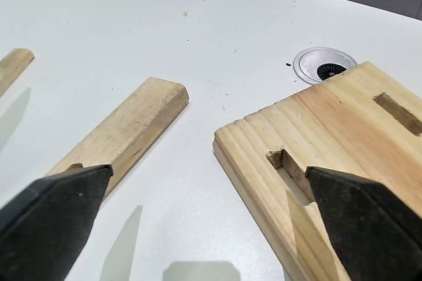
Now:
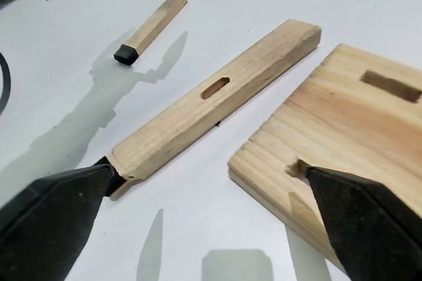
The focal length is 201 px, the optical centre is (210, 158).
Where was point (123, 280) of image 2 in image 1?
out of view
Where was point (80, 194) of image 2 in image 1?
on the gripper
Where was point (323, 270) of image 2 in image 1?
out of view
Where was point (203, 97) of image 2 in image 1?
hidden
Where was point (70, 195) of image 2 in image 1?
on the gripper
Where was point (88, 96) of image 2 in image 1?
out of view
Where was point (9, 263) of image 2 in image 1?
on the gripper
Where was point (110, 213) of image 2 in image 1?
out of view
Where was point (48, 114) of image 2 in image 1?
out of view
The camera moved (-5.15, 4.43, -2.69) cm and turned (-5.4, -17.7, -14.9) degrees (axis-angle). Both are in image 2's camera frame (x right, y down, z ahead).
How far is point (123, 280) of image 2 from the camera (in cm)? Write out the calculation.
Same point in image 1: out of view, so can't triangulate
Depth ~ 14.4 cm
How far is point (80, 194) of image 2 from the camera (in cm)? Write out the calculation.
Same point in image 1: it moves with the camera, so can't triangulate
Depth ~ 7.5 cm
